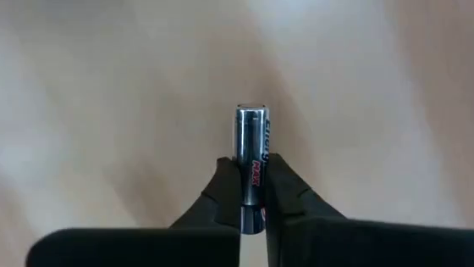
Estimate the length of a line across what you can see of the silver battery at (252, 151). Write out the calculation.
True size ≈ 4.4 cm
Endpoints: (252, 107), (252, 233)
Apparent size = 233 - 107 = 126 px
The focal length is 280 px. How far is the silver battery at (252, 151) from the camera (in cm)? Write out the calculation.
Depth = focal length × true size / apparent size = 280 × 4.4 / 126 = 9.8 cm
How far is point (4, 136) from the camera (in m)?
0.129
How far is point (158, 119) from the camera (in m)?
0.118
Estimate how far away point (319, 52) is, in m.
0.104
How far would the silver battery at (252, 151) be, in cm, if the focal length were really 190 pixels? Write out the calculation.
Depth = focal length × true size / apparent size = 190 × 4.4 / 126 = 6.6 cm
